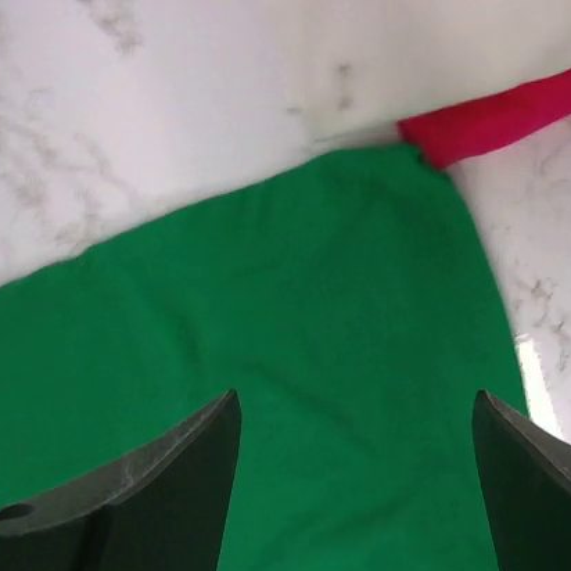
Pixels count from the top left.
Are my finger tips less than 62 mm off from the green cloth at [326, 290]? Answer yes or no.
No.
